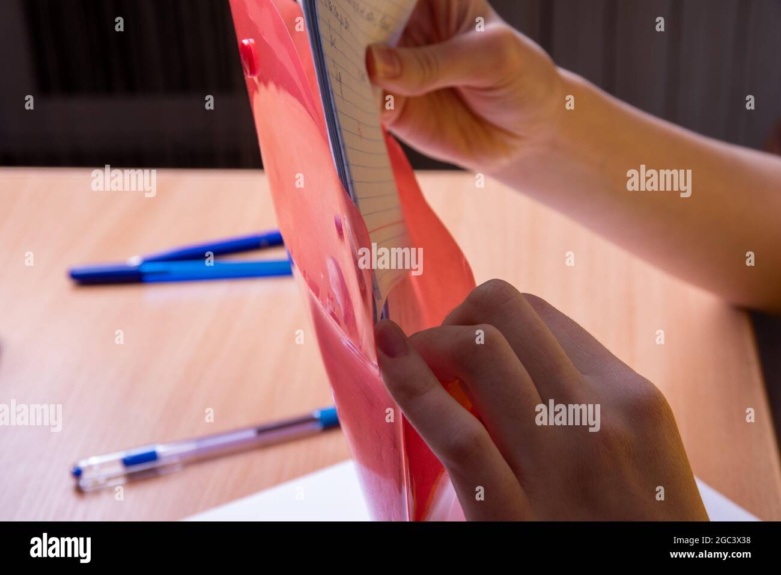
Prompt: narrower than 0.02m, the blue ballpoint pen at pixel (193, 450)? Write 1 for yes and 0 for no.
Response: 1

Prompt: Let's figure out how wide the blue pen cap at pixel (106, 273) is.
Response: about 0.010m

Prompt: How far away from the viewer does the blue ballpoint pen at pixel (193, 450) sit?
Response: about 0.514m

